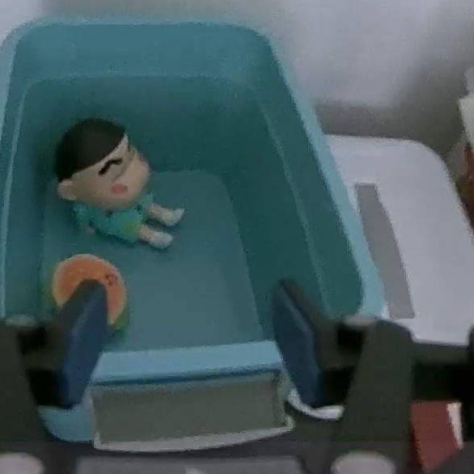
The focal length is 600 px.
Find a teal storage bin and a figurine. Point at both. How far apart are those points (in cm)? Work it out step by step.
Teal storage bin: pixel (204, 97), depth: about 45.4 cm
Figurine: pixel (101, 174), depth: about 40.3 cm
Difference across the image: about 9.1 cm
Depth difference = 45.4 - 40.3 = 5.1 cm
Total distance = sqrt(difference across the image^2 + depth difference^2) = sqrt(9.1^2 + 5.1^2) = 10.4 cm
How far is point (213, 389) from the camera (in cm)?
25.4
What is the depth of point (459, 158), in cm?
59.3
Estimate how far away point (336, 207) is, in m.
0.303
